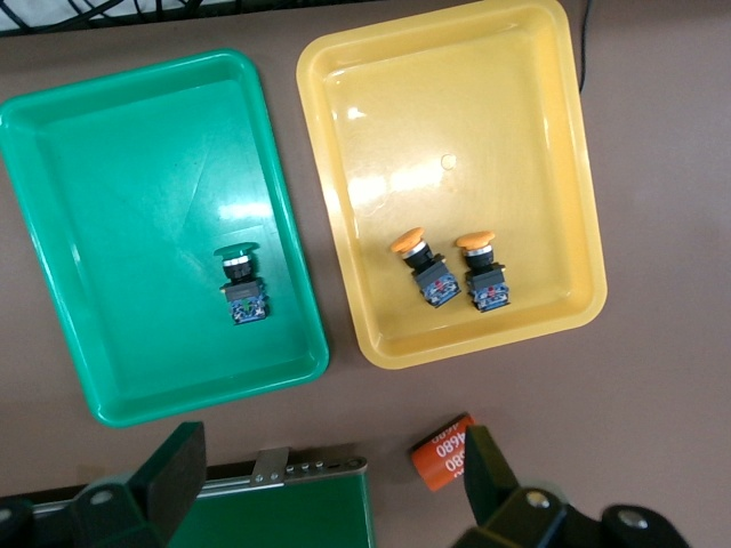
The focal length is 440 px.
Someone directly in front of the camera, looking back at it, wants to face the shallow green plastic tray located at x=143, y=170. Should they turn left or right? right
Which direction, right or left, would a camera pan that heads away from the shallow green plastic tray located at x=143, y=170? right
